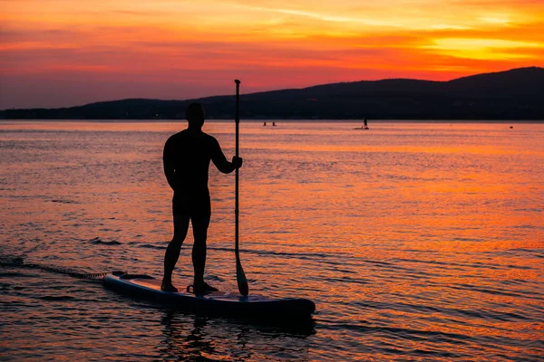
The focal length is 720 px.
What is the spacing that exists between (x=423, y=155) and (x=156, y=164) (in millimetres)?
26378

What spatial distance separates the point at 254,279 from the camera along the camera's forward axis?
1202 centimetres

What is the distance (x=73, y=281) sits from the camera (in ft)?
38.7

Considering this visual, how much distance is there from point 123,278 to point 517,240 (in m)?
9.52

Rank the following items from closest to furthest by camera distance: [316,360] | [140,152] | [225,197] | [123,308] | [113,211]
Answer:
[316,360] → [123,308] → [113,211] → [225,197] → [140,152]

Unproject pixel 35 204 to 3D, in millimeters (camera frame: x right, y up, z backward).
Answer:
(-7557, -769, -23094)

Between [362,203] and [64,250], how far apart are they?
490 inches

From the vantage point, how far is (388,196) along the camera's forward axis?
1074 inches

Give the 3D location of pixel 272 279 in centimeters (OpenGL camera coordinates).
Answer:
(1, -164, -1203)

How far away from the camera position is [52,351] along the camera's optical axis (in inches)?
320

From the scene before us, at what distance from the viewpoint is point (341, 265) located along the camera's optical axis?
13.2 metres

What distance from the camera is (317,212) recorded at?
2197 cm

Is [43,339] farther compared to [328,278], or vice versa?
[328,278]

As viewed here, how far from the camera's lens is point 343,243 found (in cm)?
1578

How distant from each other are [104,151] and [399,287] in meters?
63.4

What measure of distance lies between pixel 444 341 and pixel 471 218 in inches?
490

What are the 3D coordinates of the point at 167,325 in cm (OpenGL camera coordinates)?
(-134, -185, -922)

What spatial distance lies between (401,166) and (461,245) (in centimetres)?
3281

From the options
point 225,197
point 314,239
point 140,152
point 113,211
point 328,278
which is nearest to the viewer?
point 328,278

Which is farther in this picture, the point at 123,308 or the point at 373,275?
the point at 373,275

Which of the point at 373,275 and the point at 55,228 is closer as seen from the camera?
the point at 373,275

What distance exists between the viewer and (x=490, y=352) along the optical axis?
8211 mm

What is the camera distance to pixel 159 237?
54.9ft
